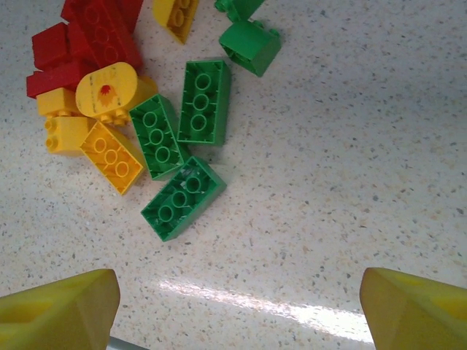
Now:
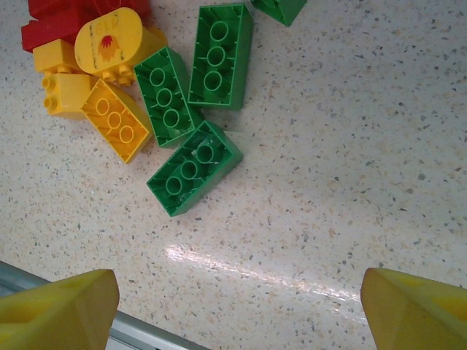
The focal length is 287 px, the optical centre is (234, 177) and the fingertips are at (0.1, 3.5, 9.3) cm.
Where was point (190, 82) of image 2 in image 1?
[179, 124]
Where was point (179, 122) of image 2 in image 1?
[170, 158]
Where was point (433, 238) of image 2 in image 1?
[389, 249]
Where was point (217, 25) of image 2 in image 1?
[201, 77]
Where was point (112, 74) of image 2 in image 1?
[109, 116]
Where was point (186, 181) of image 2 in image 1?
[176, 209]
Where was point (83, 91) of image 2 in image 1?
[82, 131]
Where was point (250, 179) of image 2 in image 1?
[233, 206]
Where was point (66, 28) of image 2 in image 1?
[68, 78]
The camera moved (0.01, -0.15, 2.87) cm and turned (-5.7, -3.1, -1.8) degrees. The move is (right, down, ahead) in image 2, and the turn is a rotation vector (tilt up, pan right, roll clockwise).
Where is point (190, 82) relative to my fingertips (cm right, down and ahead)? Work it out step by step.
Same point in image 1: (179, 124)
Lens distortion: small
Corrected for the turn = (179, 124) rotated by (5.7, 3.1, 1.8) degrees = (196, 93)
Shift in y = 93 - 82 = 11 px
Pixels from centre = 93 - 177 = -84 px
Depth = (focal length * move down - pixels from centre * move ahead) / shift = (287 * (-0.15) - (-84) * 2.87) / 11 = (-43.05 - (-241.08)) / 11 = 198.03 / 11 = 18.0 cm
Right of the camera = (x - centre x) * depth / focal length = (190 - 234) * 18.0 / 287 = -2.8 cm
Down from the camera = (y - centre y) * depth / focal length = (82 - 177) * 18.0 / 287 = -6.0 cm
From the fingertips = (right, down, depth) - fingertips = (-2.8, -6.0, 18.0) - (0.1, 3.5, 9.3) = (-2.9, -9.5, 8.7) cm
Between the fingers? no
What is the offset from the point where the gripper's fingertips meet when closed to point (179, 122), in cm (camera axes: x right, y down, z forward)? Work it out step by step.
Same point in image 1: (170, 158)
Lens distortion: small
Corrected for the turn = (170, 158) rotated by (5.7, 3.1, 1.8) degrees = (187, 128)
Shift in x = 187 - 179 = 8 px, too small to triangulate
Depth by eye ~ 19.6 cm
Right of the camera = (x - centre x) * depth / focal length = (179 - 234) * 19.6 / 287 = -3.8 cm
Down from the camera = (y - centre y) * depth / focal length = (122 - 177) * 19.6 / 287 = -3.8 cm
From the fingertips = (right, down, depth) - fingertips = (-3.8, -3.8, 19.6) - (0.1, 3.5, 9.3) = (-3.9, -7.3, 10.3) cm
Between the fingers? no
